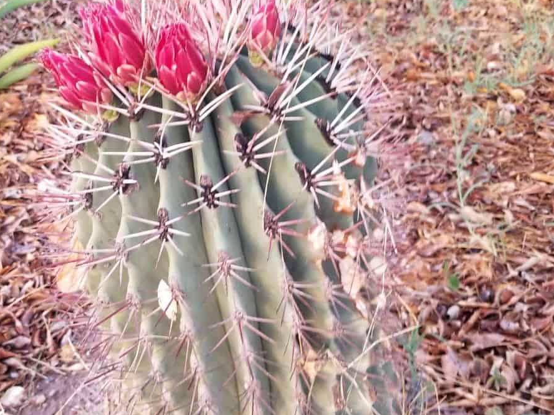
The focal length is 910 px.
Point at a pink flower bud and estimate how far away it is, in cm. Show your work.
Position in the image: (115, 42)
Opposite edges: (96, 3), (135, 84)
Size in pixels = √((135 - 96)² + (84 - 3)²) = 90 px
Actual size ≈ 6.2 cm
Depth = focal length × actual size / size in pixels = 910 × 6.2 / 90 = 62.7 cm
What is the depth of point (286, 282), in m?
0.615
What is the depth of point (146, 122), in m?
0.633
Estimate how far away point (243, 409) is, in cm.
65.4
